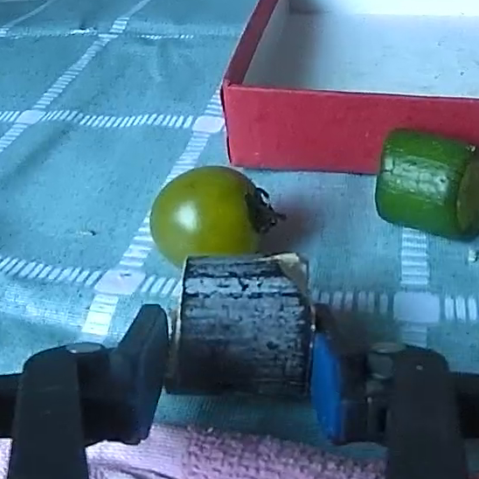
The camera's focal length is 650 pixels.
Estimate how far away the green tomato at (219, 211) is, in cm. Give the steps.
Actual size ≈ 3.5 cm
Opposite edges: (150, 223), (269, 203)
Size in the image = √((269 - 150)² + (223 - 203)²) = 121 px
Distance from the camera = focal length · actual size / size in the image = 650 · 3.5 / 121 = 18.8 cm
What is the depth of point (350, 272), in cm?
19.3
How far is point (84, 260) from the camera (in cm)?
20.8
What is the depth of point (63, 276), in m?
0.201
